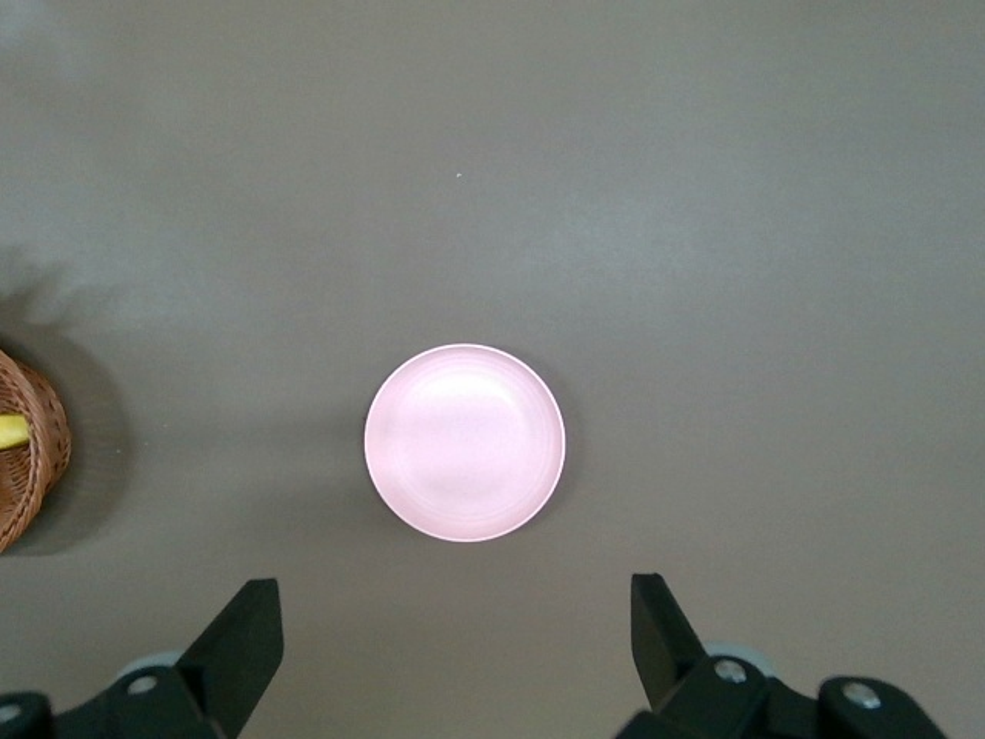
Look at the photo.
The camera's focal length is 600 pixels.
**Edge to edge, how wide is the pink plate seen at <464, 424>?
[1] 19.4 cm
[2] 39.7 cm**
[1] 19.4 cm

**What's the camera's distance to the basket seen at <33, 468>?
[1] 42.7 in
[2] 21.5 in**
[2] 21.5 in

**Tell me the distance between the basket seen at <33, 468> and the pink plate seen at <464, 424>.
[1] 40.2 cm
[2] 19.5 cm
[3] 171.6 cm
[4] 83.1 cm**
[1] 40.2 cm

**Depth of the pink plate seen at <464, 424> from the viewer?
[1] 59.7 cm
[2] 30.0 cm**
[1] 59.7 cm

